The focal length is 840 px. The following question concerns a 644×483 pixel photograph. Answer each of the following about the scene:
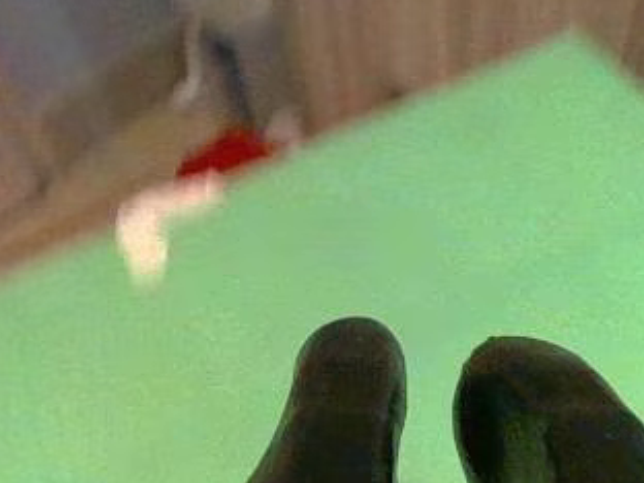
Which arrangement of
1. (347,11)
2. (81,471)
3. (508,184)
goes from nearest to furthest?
(81,471) → (508,184) → (347,11)

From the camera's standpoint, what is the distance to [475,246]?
347 mm

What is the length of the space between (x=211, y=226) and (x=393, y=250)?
0.285 ft

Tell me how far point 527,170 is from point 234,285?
0.138 m

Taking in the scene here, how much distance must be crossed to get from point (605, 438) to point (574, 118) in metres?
0.338

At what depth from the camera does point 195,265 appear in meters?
0.374

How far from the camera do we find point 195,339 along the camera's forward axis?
34.6 cm

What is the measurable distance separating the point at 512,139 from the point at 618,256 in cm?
8.4

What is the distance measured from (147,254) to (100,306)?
0.106ft

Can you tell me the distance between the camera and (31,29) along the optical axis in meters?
0.934

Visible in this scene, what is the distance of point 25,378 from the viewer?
1.125ft

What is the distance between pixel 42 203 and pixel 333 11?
1.245 feet

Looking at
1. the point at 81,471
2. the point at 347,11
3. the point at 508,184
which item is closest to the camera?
the point at 81,471

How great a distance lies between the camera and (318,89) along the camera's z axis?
94.9 cm

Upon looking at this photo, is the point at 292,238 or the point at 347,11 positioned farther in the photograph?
the point at 347,11

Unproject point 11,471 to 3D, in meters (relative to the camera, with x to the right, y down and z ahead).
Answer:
(-0.114, 0.085, 0.312)

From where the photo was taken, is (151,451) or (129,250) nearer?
(151,451)

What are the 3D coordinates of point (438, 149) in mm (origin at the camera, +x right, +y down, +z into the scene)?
(55, -42, 392)

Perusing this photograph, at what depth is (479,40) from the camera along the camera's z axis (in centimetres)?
69.0

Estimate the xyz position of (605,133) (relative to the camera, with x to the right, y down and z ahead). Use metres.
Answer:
(0.129, -0.049, 0.377)

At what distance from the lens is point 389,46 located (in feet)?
2.672

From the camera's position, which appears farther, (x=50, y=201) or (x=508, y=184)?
(x=50, y=201)

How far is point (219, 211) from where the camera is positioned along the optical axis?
39.4 centimetres
